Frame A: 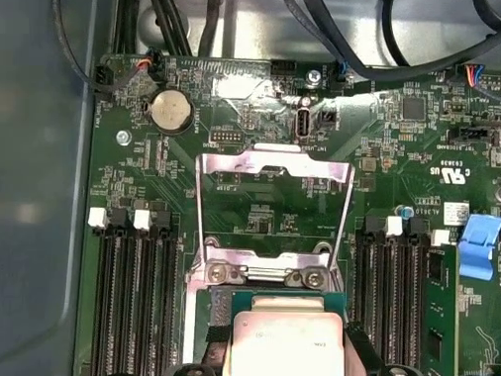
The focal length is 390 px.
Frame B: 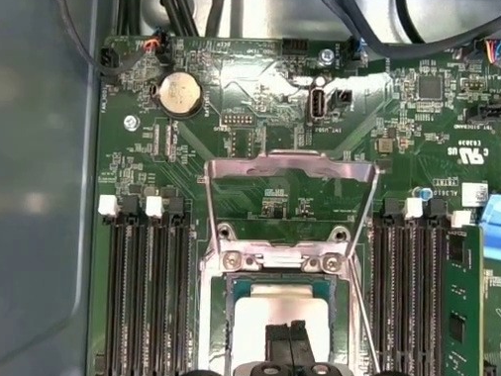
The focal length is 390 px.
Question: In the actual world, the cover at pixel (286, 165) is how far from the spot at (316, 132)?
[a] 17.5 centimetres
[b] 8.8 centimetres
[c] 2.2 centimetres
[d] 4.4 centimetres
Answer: [c] 2.2 centimetres

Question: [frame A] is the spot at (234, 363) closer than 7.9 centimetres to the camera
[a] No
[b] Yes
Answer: [a] No

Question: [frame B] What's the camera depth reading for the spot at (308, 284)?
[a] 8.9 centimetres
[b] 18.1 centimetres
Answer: [b] 18.1 centimetres

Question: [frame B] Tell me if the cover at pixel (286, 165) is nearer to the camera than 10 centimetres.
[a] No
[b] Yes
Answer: [a] No

